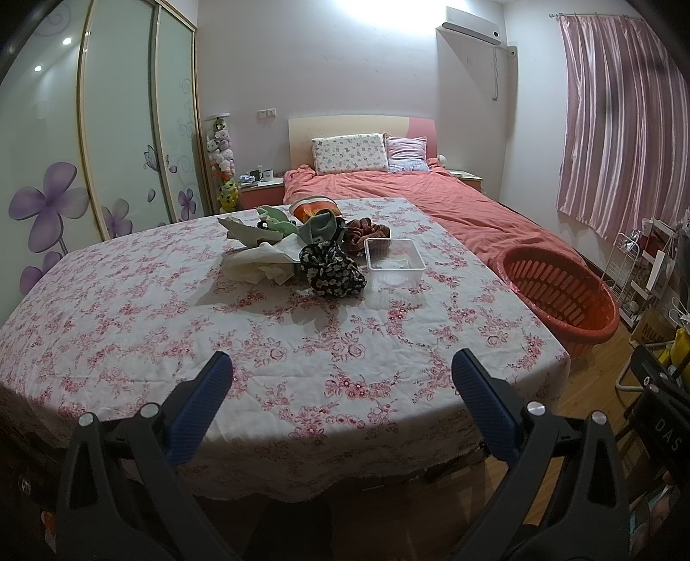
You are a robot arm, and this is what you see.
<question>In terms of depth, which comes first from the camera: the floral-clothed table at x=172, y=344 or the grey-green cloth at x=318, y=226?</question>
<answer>The floral-clothed table.</answer>
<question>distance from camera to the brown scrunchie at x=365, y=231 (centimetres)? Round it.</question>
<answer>Roughly 43cm from the viewpoint.</answer>
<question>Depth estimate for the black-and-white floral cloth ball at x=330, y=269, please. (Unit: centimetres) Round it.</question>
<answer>The depth is 30cm.</answer>
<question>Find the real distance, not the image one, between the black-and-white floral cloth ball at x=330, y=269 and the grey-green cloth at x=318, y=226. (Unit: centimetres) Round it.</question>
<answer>~9cm</answer>
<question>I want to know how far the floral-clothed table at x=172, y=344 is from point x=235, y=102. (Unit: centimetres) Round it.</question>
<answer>Best guess: 248cm.</answer>
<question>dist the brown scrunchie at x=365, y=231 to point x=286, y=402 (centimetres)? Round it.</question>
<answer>About 31cm, straight-line.</answer>
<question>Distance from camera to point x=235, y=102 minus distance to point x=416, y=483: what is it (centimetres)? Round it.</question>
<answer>That's about 123cm.</answer>
